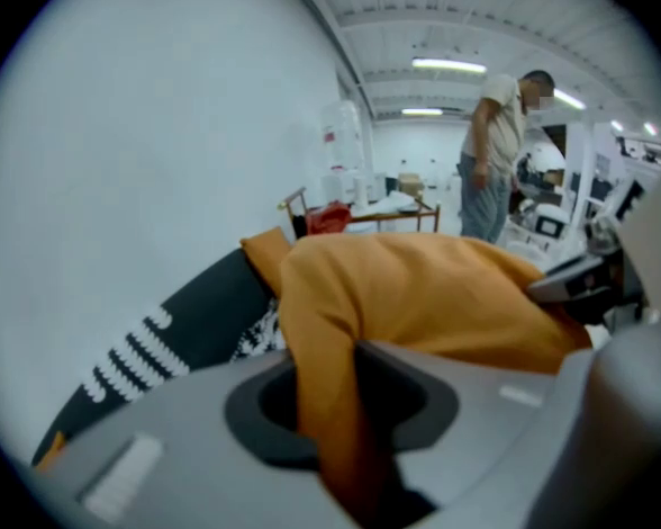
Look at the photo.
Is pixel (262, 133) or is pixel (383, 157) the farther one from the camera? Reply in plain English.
That's pixel (383, 157).
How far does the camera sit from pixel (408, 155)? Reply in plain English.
430.6 cm from the camera.
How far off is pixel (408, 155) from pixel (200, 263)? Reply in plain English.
They're about 574.4 cm apart.
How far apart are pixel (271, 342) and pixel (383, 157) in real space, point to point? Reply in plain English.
Best guess: 562.9 cm.
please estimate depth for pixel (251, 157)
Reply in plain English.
Close to 62.5 cm.
